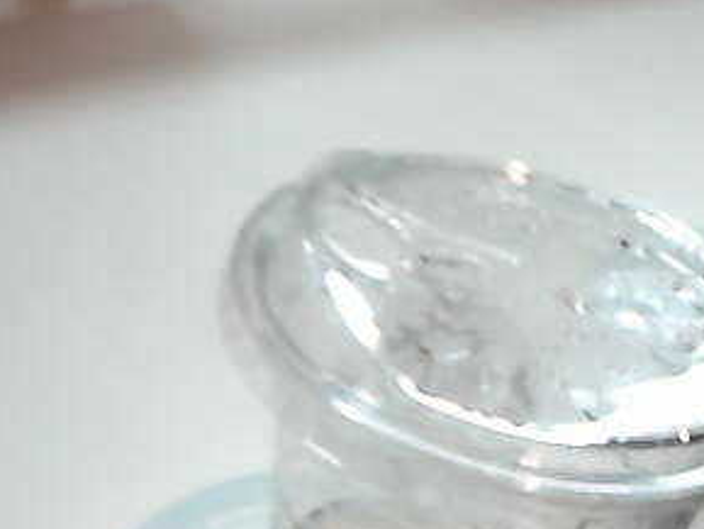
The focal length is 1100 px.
Say the depth of the coffee cup located at (x=507, y=486). Answer in millimeters. Roughly is fine. Tell me briefly. -> About 148 mm.
Give the depth of the surface at (x=30, y=393) relative to the camera. Answer in millimeters. Roughly is fine. Answer in a sentence. -> It's about 301 mm away.
Looking at this photo, would you say the surface at (x=135, y=479) is nearer to the camera than the surface at (x=693, y=223)? -> yep
Distance of the surface at (x=132, y=227) relative to the coffee cup located at (x=507, y=486)? Answer in millimeters. Roughly is fine. Tell me briefly. -> 258 mm or so.
